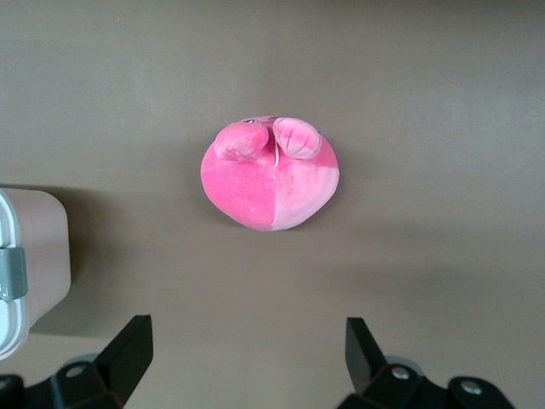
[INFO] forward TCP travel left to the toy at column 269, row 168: 218 mm
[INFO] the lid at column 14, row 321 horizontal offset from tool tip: 321 mm to the left
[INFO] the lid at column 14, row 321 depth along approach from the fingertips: 245 mm
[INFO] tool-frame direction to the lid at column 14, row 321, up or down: down
